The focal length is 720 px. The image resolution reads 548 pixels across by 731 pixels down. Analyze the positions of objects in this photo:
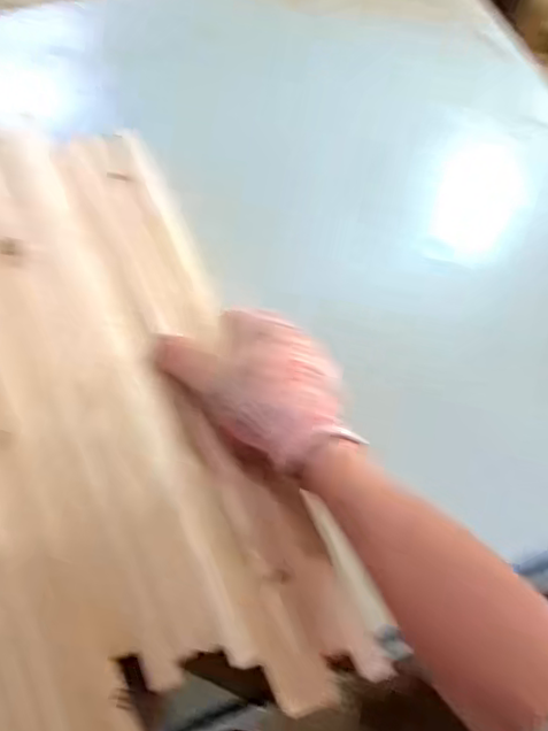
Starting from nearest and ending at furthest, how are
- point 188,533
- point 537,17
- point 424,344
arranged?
point 188,533
point 424,344
point 537,17

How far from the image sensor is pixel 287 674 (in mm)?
470

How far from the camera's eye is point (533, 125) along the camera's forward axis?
0.69 m

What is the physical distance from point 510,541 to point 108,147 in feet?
1.57

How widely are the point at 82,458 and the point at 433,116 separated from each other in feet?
1.51

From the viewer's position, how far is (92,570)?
48.9 centimetres

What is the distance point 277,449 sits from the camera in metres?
0.49

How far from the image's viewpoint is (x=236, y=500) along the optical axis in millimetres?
517

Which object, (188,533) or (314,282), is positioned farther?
(314,282)

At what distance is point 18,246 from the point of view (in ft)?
1.92

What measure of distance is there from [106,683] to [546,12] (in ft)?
3.56

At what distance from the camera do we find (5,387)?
535 mm

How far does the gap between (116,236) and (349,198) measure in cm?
23.3

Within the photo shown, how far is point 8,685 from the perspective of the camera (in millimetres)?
453

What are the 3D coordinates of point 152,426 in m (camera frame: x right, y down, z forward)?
(-0.093, 0.046, 0.529)

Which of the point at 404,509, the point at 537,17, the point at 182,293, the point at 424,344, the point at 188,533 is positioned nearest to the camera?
the point at 404,509

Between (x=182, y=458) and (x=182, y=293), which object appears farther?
(x=182, y=293)

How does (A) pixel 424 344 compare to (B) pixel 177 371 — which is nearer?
(B) pixel 177 371

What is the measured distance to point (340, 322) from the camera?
0.68m

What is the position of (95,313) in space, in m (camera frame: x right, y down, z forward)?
(-0.144, -0.041, 0.565)

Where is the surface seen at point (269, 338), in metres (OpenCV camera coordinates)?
(-0.006, -0.019, 0.541)

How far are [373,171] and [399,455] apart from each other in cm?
26.8

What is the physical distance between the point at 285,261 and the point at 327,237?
0.05m
